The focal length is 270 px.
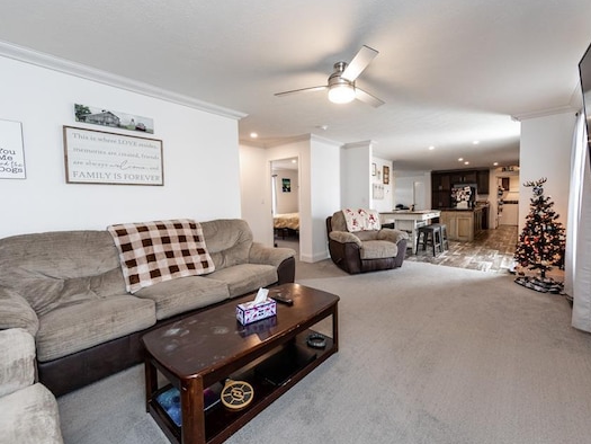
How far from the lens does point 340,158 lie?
577cm

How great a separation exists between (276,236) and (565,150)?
6.38 m

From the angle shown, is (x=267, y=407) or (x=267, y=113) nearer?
(x=267, y=407)

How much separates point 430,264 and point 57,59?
5247 millimetres

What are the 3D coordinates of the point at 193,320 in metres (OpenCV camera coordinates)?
(-0.62, 0.60, 1.79)

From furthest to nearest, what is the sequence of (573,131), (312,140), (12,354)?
1. (312,140)
2. (573,131)
3. (12,354)

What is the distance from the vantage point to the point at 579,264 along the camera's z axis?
221cm

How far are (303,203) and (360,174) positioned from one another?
149cm

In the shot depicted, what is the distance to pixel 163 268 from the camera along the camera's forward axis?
2634 mm

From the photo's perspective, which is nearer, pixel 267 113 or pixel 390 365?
pixel 390 365

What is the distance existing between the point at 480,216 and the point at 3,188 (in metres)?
9.73

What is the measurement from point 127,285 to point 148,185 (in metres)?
1.03

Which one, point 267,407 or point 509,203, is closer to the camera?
point 267,407

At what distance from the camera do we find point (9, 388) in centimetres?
121

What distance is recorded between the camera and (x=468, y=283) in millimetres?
3559

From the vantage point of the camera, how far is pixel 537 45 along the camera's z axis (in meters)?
1.85

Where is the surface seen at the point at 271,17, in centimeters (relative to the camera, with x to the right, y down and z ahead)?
(-14, -127, 165)

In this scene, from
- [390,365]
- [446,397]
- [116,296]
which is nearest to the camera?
[446,397]

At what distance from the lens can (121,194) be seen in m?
2.77

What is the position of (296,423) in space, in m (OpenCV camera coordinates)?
(0.01, 1.04, 1.49)

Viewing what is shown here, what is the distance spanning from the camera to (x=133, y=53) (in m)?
2.15

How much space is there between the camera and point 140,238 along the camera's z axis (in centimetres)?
266

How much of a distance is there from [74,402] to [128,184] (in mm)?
1792
